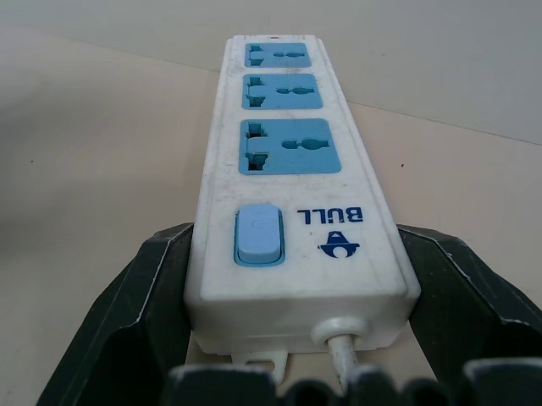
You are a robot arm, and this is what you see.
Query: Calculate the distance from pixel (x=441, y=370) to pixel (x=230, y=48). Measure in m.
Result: 0.168m.
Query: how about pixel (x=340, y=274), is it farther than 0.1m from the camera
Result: Nope.
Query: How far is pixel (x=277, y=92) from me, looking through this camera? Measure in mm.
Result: 139mm.
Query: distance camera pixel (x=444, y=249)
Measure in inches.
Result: 2.8in.
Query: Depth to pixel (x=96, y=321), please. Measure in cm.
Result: 6.0cm.
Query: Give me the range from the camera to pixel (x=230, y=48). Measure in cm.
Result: 17.6cm.
